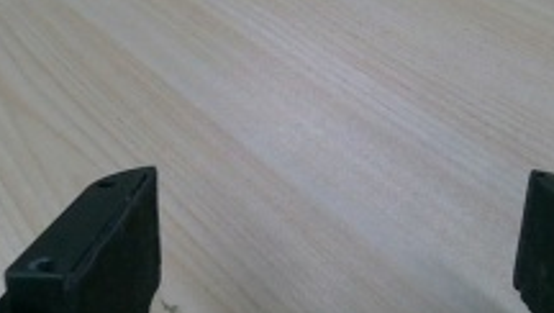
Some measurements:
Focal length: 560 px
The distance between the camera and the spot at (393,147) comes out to fourteen centimetres.
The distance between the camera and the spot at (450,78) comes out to fifteen centimetres.
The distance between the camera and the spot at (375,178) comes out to fourteen centimetres.
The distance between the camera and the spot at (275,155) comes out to fifteen centimetres.
